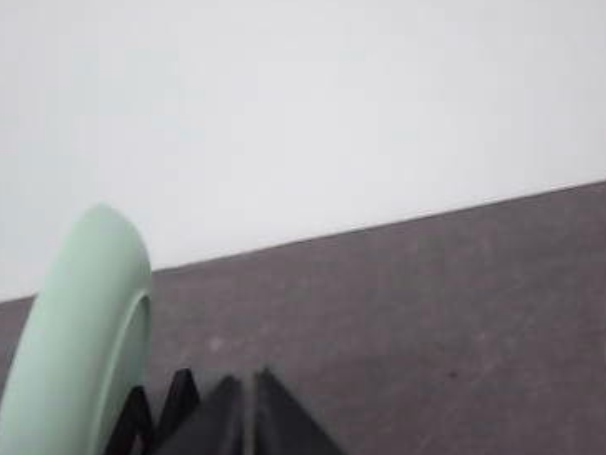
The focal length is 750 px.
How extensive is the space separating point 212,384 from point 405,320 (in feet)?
0.50

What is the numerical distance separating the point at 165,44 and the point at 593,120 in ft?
1.34

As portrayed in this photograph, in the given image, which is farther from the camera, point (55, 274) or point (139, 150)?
point (139, 150)

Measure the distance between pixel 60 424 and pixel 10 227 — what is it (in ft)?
1.75

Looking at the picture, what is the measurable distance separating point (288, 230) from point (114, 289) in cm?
45.8

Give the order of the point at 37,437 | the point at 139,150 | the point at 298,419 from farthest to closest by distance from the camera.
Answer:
the point at 139,150, the point at 37,437, the point at 298,419

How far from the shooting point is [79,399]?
0.28 meters

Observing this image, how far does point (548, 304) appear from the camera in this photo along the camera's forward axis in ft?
1.82

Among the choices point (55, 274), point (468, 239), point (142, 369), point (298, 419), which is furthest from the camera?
point (468, 239)

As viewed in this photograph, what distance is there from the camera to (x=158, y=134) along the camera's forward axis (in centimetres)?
72.9

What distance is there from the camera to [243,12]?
2.259 ft

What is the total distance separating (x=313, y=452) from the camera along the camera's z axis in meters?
0.10

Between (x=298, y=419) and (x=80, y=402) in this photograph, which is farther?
(x=80, y=402)

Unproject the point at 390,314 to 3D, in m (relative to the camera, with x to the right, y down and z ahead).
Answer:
(0.067, 0.067, 0.589)

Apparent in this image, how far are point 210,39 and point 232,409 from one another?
625mm

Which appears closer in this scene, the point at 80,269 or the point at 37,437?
the point at 37,437

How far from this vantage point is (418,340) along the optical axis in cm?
54.4

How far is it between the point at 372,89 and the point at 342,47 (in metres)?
0.05

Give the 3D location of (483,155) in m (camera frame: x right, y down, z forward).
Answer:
(0.173, -0.069, 0.742)

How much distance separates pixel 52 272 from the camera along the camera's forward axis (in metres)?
0.29

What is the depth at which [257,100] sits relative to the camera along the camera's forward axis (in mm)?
719

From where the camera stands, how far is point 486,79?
0.71 m

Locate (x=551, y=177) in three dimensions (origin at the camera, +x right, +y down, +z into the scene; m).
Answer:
(0.239, -0.048, 0.750)
